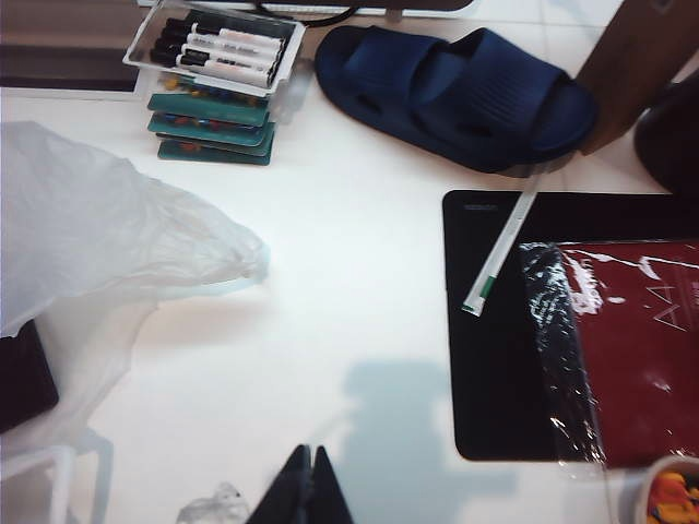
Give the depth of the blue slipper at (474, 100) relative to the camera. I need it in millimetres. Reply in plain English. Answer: The distance from the camera to the blue slipper at (474, 100) is 504 mm.
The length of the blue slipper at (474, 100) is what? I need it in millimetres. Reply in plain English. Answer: At its longest, the blue slipper at (474, 100) measures roughly 325 mm.
